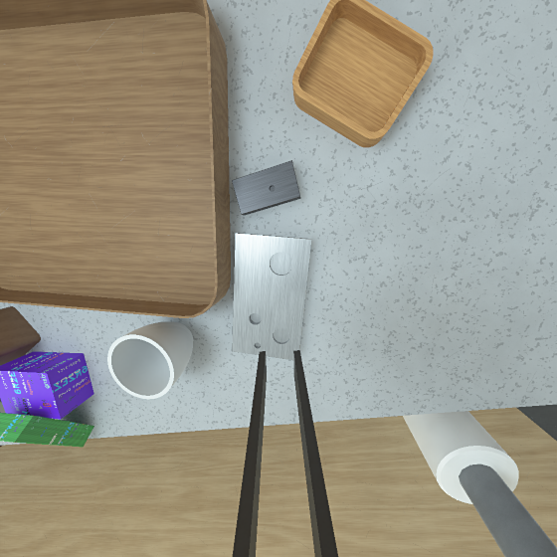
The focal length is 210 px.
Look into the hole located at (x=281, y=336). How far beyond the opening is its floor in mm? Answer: 4 mm
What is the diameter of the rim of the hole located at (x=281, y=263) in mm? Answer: 27 mm
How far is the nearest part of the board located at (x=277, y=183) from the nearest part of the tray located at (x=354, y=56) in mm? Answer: 47 mm
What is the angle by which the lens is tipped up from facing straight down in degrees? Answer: 14°
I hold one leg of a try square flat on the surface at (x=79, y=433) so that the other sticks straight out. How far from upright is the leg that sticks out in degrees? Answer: 90°
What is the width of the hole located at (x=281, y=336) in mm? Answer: 21 mm
